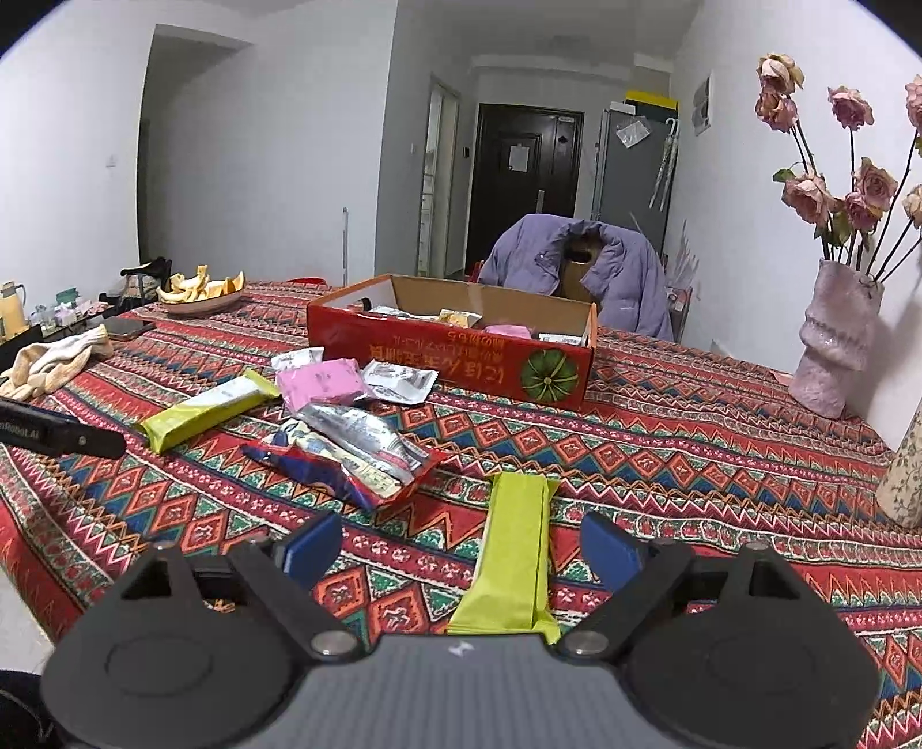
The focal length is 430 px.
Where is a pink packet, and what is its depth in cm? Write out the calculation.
Position in the image: (323, 384)
Opposite edges: (280, 392), (362, 379)
Apparent size = √((362 - 280)² + (392 - 379)²) = 83 px
Actual size ≈ 7.9 cm
Depth = focal length · actual size / apparent size = 430 · 7.9 / 83 = 40.9 cm
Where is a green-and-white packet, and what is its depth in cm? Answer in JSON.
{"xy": [208, 409], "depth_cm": 33.4}
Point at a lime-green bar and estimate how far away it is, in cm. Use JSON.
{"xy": [516, 553], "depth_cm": 23.1}
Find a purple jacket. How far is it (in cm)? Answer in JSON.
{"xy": [624, 279], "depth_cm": 118.2}
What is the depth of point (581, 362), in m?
0.403
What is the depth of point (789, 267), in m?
0.834
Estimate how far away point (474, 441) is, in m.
0.368
